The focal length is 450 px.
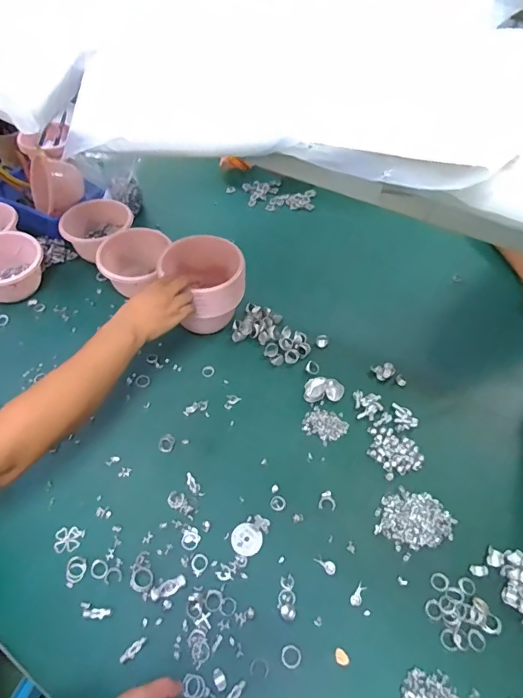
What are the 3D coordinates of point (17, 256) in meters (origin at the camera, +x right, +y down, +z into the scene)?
(-0.519, -0.197, 0.925)

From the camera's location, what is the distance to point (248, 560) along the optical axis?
1.969ft

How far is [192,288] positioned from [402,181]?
1.506 ft

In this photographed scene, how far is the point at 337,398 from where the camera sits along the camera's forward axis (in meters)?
0.763

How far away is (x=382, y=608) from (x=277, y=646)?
14.0 centimetres

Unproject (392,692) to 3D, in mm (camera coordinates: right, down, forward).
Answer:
(148, 390, 519)

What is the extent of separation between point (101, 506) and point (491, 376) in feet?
2.588

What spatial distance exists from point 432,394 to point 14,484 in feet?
2.252

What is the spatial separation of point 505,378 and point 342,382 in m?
0.384

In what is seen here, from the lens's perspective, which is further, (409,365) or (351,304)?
(351,304)

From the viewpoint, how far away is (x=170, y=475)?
668 millimetres

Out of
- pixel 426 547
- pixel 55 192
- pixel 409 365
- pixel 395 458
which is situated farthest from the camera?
pixel 55 192

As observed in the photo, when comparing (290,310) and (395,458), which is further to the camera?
(290,310)

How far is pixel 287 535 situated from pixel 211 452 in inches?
6.53

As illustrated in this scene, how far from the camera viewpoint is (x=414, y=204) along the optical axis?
15.05 inches

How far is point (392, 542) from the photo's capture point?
0.621 metres

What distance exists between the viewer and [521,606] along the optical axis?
22.51 inches

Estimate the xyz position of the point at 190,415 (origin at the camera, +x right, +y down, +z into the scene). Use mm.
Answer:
(-119, 109, 734)

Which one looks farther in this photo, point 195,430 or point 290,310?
point 290,310

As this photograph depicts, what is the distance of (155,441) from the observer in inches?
27.49

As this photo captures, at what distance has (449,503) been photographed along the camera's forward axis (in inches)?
25.73

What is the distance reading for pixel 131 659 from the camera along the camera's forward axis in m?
0.527

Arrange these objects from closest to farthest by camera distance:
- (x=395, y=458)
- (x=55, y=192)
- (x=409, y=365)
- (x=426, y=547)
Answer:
(x=426, y=547) < (x=395, y=458) < (x=409, y=365) < (x=55, y=192)
